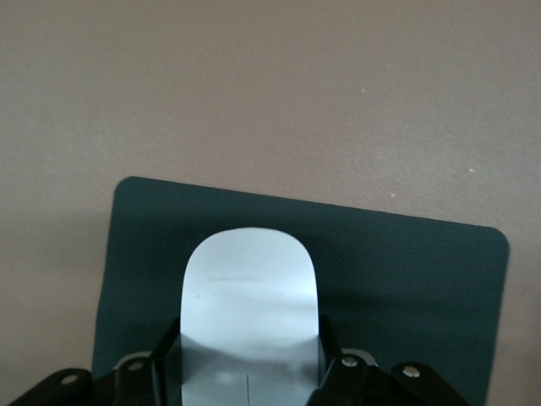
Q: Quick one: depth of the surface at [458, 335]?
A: about 16.2 centimeters
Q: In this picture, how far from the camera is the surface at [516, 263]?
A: about 15.8 centimeters
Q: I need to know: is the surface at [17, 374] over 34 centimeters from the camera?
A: no
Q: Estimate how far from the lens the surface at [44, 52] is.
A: about 18.2 centimeters
